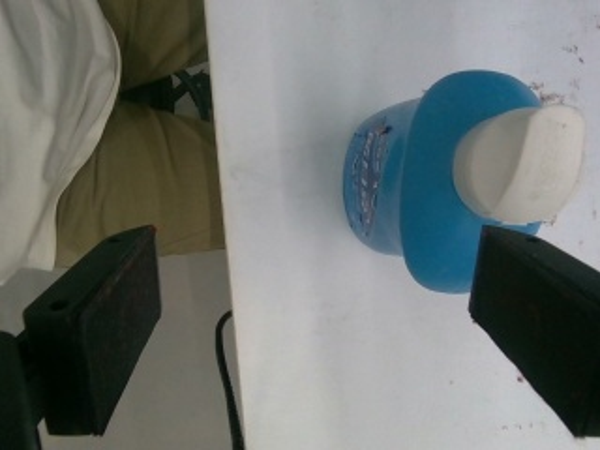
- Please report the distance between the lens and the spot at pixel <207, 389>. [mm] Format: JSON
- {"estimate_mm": 1015}
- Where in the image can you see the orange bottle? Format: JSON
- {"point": null}
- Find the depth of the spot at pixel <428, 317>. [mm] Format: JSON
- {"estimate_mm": 322}
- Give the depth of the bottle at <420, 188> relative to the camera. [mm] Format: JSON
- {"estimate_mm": 144}
